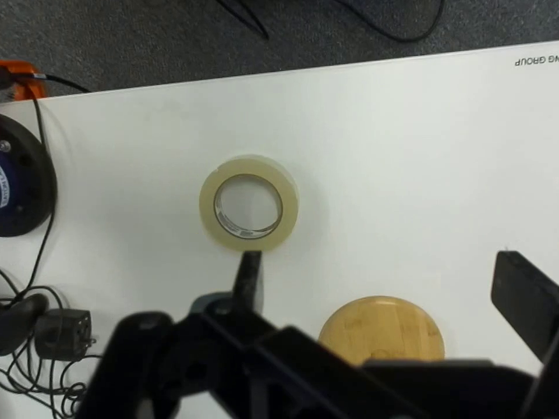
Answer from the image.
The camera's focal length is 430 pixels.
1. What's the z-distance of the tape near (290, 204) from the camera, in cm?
49.4 centimeters
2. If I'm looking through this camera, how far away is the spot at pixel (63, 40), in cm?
125.2 centimeters
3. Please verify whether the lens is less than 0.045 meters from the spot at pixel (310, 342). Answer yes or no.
no
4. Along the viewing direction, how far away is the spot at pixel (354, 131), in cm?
47.6 centimeters
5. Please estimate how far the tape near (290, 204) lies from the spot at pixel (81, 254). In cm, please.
29.5 centimeters
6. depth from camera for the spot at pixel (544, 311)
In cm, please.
12.5 centimeters
